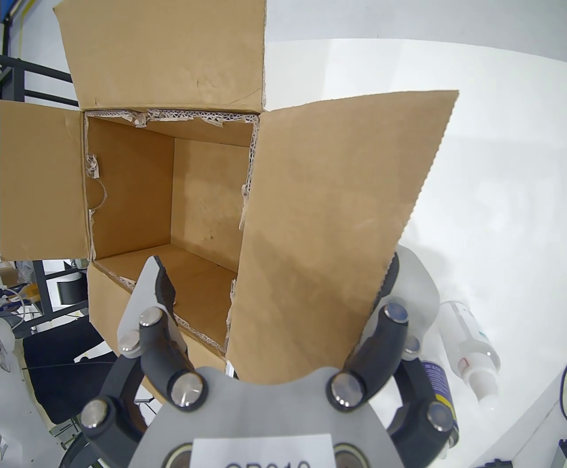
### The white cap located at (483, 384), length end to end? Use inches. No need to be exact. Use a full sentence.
Physically, the white cap located at (483, 384) is about 1 inch in length.

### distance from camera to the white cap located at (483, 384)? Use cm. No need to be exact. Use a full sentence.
The camera sees the white cap located at (483, 384) at a depth of 15 centimetres.

